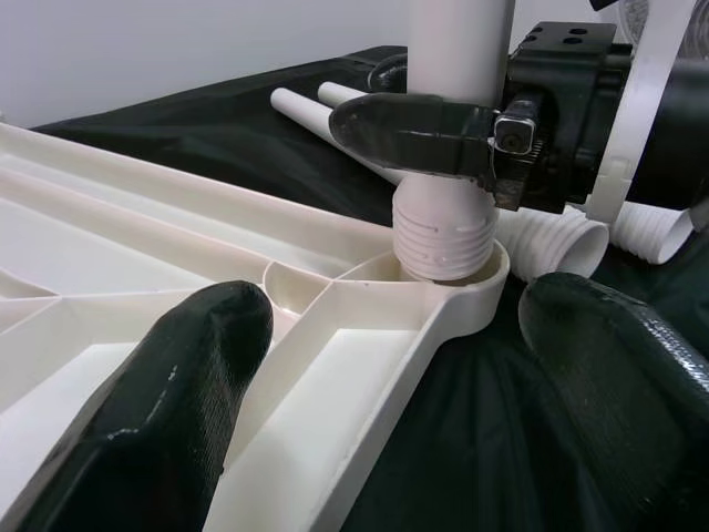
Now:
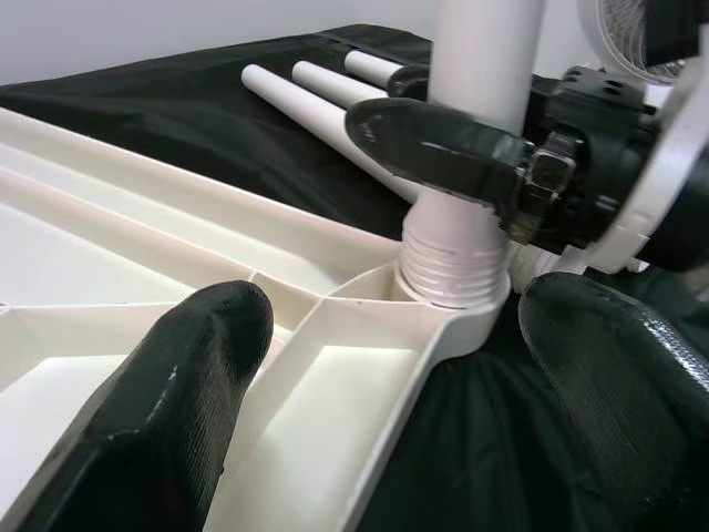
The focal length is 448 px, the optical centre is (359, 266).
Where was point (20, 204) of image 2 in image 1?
[72, 219]
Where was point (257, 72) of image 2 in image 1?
[284, 94]
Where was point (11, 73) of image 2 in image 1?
[69, 110]
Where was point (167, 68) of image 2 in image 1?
[204, 96]
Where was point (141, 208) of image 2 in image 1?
[176, 219]
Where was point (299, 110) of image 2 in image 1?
[322, 125]
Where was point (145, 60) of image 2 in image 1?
[184, 91]
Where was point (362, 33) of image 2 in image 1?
[387, 54]
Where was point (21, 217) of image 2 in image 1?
[73, 231]
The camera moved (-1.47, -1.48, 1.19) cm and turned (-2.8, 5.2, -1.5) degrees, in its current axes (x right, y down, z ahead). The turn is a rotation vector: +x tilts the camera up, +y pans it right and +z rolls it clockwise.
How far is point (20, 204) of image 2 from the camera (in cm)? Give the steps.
Match in image 1: (72, 219)
Lens distortion: small
Corrected for the turn = (72, 219) rotated by (2.8, -5.2, 1.5) degrees = (10, 184)
Disparity in y = 184 - 204 = -20 px
Pixels from centre = 184 - 266 = -82 px
Depth = (focal length × move down - pixels from centre × move ahead) / disparity = (448 × (-1.48) - (-82) × 1.19) / (-20) = (-663.04 - (-97.58)) / (-20) = -565.46 / (-20) = 28.3 cm
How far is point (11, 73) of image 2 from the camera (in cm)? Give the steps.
Match in image 1: (69, 110)
Lens distortion: small
Corrected for the turn = (69, 110) rotated by (2.8, -5.2, 1.5) degrees = (6, 65)
Disparity in y = 65 - 73 = -8 px, too small to triangulate
Depth ≈ 46.0 cm
